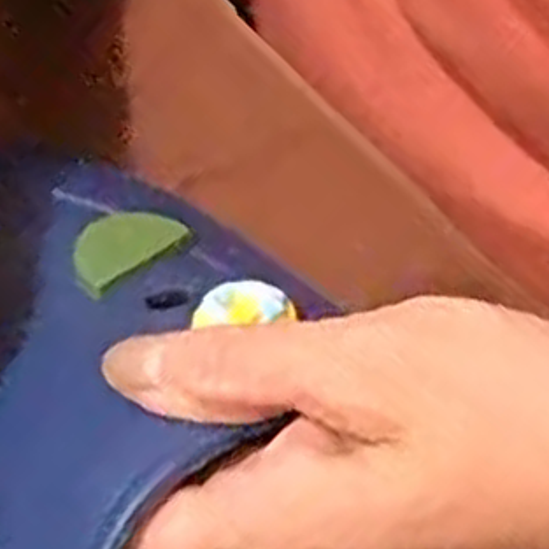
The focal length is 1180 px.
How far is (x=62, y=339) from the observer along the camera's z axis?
0.928 ft

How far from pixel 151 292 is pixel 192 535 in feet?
0.259

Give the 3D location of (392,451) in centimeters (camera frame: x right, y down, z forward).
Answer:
(2.1, 3.2, 21.3)

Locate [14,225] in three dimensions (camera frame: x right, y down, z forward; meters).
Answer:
(-0.065, -0.012, 0.309)

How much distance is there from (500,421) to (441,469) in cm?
1.4

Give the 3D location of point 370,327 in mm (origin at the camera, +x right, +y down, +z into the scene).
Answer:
(18, 10, 224)

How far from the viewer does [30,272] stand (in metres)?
0.299

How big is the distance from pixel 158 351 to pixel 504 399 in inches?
2.93

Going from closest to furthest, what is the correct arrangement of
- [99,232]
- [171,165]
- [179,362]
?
[179,362] → [99,232] → [171,165]

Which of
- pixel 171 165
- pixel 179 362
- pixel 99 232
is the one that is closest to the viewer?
pixel 179 362

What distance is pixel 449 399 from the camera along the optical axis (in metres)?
0.212

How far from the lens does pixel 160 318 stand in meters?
0.285

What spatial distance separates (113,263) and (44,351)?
2.7 cm

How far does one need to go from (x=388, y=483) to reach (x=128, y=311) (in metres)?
0.097

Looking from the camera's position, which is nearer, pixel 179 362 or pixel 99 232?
pixel 179 362

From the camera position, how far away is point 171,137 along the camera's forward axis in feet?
1.195

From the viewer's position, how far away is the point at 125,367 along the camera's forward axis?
0.814 ft

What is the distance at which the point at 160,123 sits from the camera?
1.198ft

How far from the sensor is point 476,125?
1.182ft

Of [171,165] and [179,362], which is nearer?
[179,362]

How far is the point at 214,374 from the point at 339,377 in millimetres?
27

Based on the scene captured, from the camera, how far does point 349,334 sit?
8.84 inches
